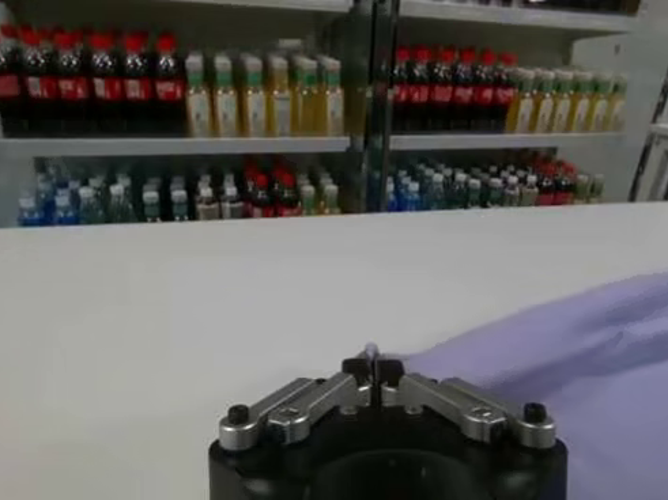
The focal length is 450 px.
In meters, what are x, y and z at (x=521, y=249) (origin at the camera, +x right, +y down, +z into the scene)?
(0.188, -0.001, 0.444)

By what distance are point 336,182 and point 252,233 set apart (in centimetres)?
97.0

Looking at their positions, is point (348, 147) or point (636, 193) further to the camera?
point (636, 193)

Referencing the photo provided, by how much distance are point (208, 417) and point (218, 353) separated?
0.053m

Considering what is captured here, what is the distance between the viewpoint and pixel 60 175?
1325mm

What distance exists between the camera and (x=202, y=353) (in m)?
0.283

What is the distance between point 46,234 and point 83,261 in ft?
0.257

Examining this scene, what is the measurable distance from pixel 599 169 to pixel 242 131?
51.29 inches

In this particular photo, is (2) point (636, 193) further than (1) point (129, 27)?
Yes

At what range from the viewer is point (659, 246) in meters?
0.461

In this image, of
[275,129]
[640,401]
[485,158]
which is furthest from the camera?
[485,158]

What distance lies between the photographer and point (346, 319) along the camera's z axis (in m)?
0.321

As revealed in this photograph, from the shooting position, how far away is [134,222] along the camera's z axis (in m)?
1.217

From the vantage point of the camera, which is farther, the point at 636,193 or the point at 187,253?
the point at 636,193

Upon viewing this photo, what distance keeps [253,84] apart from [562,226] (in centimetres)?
91.7

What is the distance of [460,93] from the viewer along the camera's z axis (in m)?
1.327

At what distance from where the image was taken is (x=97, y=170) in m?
1.357

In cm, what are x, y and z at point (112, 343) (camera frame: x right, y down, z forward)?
(-14.2, 6.0, 28.8)

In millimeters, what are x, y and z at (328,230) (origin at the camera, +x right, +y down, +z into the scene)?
(-5, -20, 469)

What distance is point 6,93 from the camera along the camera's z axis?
3.443 ft

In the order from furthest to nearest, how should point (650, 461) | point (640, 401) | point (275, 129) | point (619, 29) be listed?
point (619, 29) → point (275, 129) → point (640, 401) → point (650, 461)

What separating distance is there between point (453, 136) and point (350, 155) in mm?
322

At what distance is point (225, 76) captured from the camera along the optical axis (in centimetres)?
115.7
